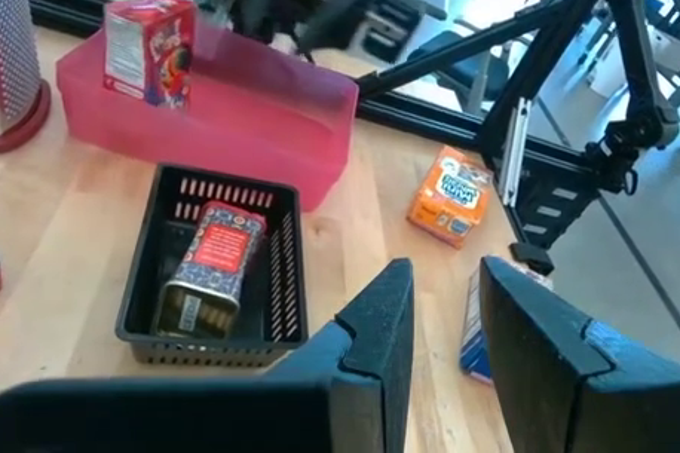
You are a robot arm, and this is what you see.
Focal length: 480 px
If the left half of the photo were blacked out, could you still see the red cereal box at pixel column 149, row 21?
no

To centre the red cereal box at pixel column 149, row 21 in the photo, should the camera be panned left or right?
left

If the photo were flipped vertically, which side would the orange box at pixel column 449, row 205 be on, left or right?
right

